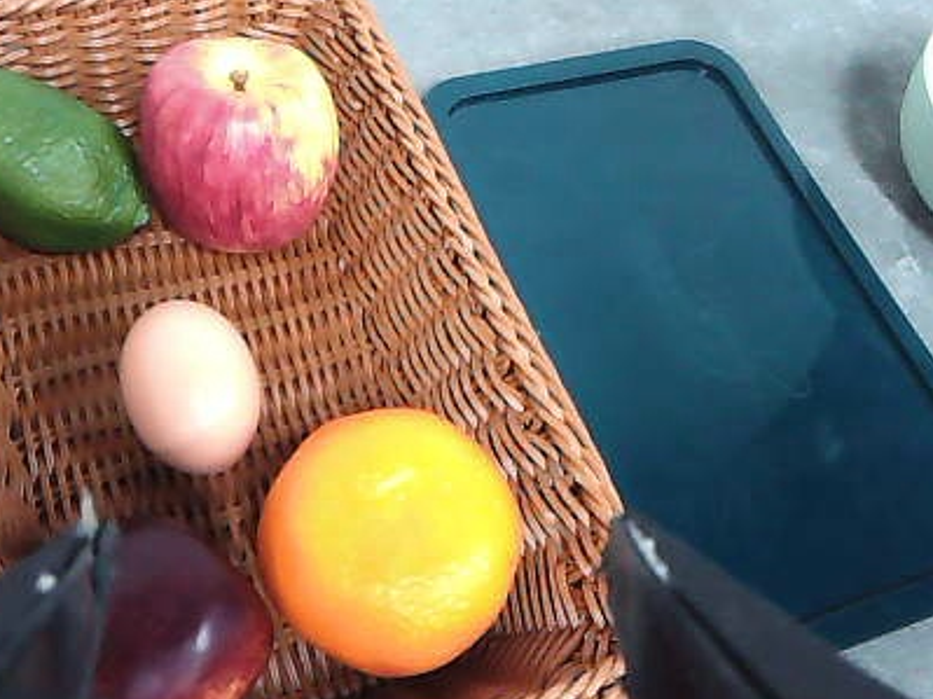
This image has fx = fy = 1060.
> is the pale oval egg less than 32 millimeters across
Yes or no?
no
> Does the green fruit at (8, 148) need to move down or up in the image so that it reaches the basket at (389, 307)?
down
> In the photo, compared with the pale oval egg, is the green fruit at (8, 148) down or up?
up
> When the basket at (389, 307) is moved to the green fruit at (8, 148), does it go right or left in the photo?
left
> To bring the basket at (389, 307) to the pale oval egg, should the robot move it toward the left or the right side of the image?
left
